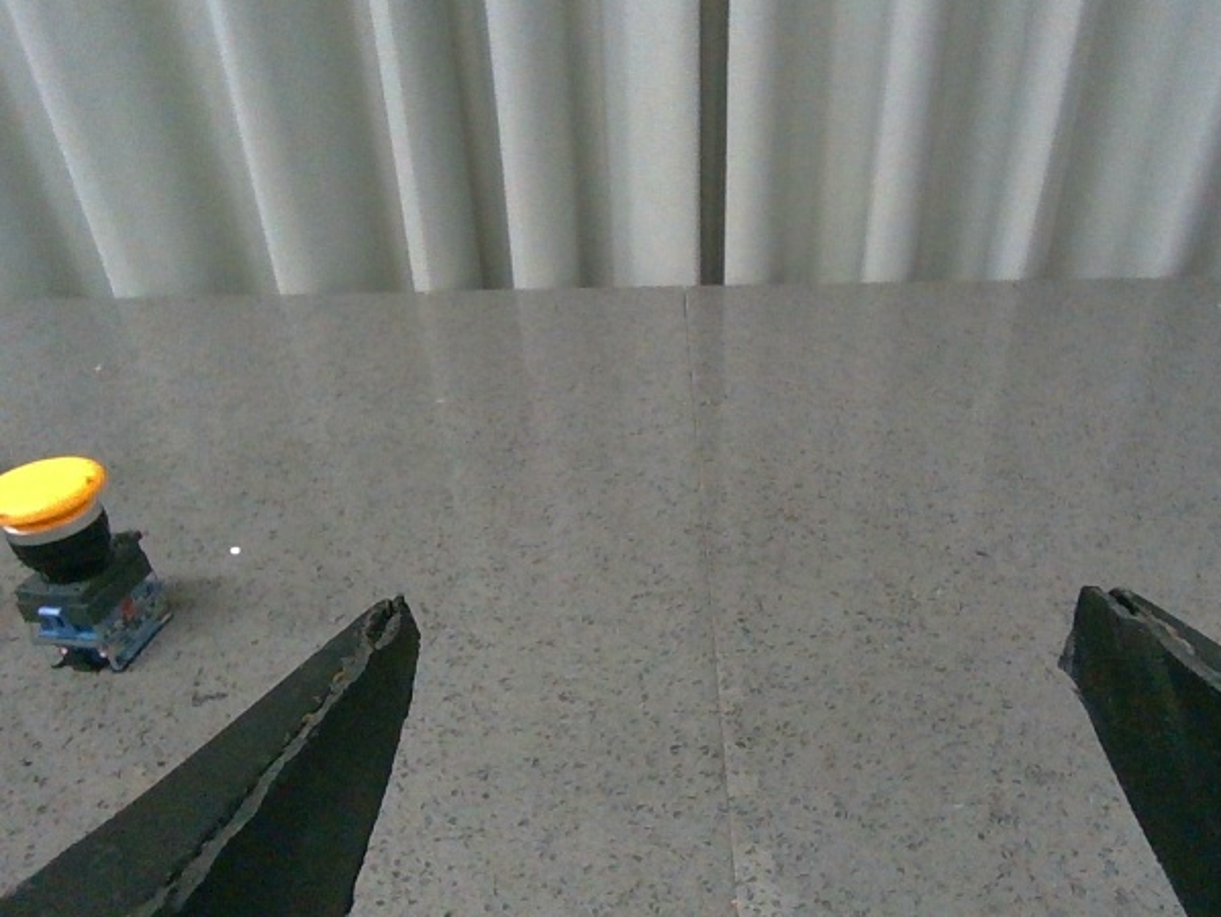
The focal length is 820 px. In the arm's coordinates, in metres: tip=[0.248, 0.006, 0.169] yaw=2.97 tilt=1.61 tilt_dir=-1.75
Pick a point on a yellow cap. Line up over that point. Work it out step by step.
Yellow cap: pixel (43, 493)
Spot straight below the gripper: below the image
Error right in the image ~ -0.216 m
Error up in the image ~ 0.153 m
Image right, in the arm's axes = (cos(yaw), sin(yaw)) = (cos(2.97), sin(2.97)) = (-0.985, 0.171)
Image up, in the arm's axes = (-sin(yaw), cos(yaw)) = (-0.171, -0.985)
Move = error right * image right + error up * image up = -0.216 * (-0.985, 0.171) + 0.153 * (-0.171, -0.985) = (0.187, -0.188) m
New position = tip + move = (0.248, 0.006) + (0.187, -0.188) = (0.435, -0.182) m
Distance to move = sqrt(0.187**2 + (-0.188)**2) = 0.265 m
Already lined up (within 0.02 m)? 0.265 >= 0.02, so no
